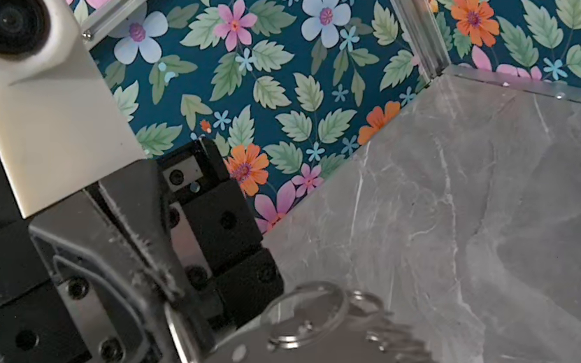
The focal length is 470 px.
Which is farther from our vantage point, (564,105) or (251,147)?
(251,147)

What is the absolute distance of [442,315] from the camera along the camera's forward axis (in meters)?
0.509

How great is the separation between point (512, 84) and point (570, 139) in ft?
0.509

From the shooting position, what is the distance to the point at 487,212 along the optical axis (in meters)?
0.574

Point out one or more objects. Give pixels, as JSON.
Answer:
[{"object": "hoop", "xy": [338, 309]}]

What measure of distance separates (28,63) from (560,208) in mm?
533

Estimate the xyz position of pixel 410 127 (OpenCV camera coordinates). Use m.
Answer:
(0.182, -0.077, 0.764)

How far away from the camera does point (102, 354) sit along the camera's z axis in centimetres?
14.7

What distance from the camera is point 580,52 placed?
2.058 feet

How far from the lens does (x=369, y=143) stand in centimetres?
79.2

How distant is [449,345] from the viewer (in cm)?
48.2

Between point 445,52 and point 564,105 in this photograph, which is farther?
point 445,52

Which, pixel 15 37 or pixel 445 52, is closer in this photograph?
pixel 15 37

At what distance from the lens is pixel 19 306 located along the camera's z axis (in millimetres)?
150

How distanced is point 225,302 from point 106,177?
6.3 cm

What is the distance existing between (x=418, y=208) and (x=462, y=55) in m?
0.319

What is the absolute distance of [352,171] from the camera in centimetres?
76.1

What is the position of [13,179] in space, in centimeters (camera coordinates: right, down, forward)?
(-9.5, -0.1, 15.1)
